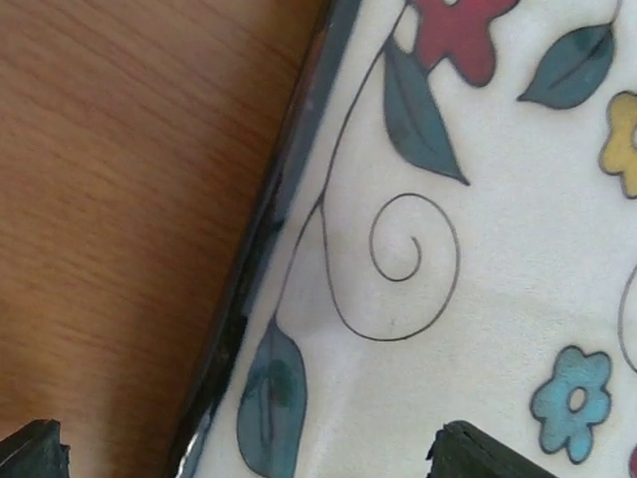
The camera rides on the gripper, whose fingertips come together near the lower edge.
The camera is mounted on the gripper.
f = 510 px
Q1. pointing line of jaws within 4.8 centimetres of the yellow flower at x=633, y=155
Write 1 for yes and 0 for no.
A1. 0

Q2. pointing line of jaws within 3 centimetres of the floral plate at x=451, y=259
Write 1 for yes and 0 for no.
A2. 0

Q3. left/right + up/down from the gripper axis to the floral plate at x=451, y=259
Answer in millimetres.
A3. right: 49 millimetres, up: 21 millimetres

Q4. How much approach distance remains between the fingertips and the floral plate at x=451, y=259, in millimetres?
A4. 44 millimetres

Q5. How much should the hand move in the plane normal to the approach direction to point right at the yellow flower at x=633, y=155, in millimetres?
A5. right: 111 millimetres, up: 40 millimetres

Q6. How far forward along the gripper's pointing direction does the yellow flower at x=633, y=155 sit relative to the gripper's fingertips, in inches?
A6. 3.0 inches

